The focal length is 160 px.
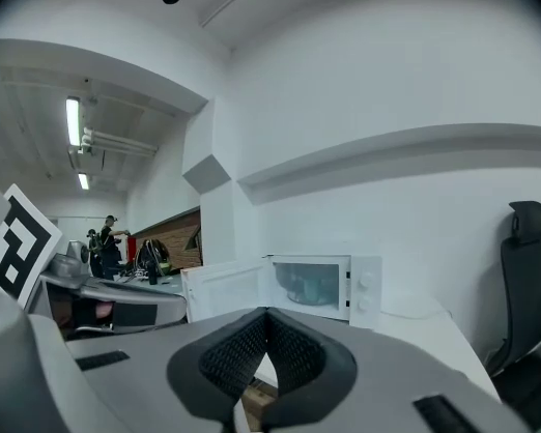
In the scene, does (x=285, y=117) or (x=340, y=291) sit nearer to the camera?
(x=340, y=291)

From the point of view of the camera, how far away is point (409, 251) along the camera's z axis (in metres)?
0.57

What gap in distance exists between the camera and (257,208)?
110.7 cm

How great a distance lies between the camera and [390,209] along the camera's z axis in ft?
2.11

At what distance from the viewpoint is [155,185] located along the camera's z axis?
2134 millimetres

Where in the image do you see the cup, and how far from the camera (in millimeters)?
(310, 289), 583 millimeters

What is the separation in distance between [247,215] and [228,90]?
111.0 cm

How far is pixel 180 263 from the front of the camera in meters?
1.76

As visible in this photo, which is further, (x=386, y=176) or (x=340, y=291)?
(x=386, y=176)

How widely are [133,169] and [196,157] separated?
379.9cm

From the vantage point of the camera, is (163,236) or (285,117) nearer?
(285,117)

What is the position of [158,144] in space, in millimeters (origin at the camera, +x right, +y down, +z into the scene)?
(-2024, -1334, 2383)

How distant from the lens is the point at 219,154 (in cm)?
94.5

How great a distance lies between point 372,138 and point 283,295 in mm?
805

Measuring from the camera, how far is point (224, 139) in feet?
3.26

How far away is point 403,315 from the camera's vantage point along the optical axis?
41.8 centimetres

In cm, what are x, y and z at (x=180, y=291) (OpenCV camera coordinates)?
(-66.4, 54.3, 98.6)
